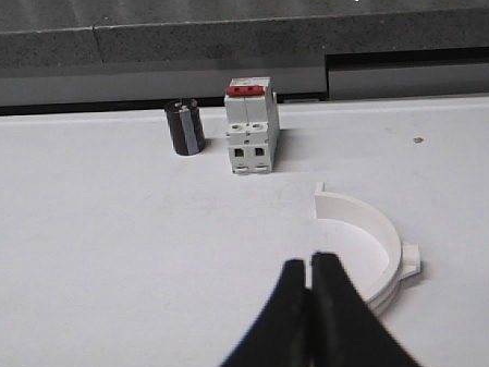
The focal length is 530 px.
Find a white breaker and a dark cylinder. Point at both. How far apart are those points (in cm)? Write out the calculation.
White breaker: at (252, 129), depth ≈ 45.0 cm
Dark cylinder: at (186, 129), depth ≈ 49.1 cm
Difference across the image ≈ 6.4 cm
Depth difference = 49.1 - 45.0 = 4.1 cm
Distance = √(difference across the image² + depth difference²) = √(6.4² + 4.1²) = 7.6 cm
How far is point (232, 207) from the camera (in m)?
0.429
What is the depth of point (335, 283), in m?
0.099
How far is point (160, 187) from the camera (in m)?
0.462
